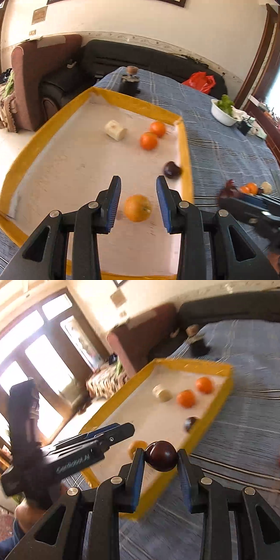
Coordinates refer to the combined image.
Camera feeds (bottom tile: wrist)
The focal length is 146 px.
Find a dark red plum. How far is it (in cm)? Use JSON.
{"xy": [161, 455], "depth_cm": 10.9}
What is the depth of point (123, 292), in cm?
163.3
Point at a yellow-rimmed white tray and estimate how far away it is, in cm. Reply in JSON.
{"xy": [218, 403], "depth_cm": 22.4}
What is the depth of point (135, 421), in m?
0.309
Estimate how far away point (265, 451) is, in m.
0.156
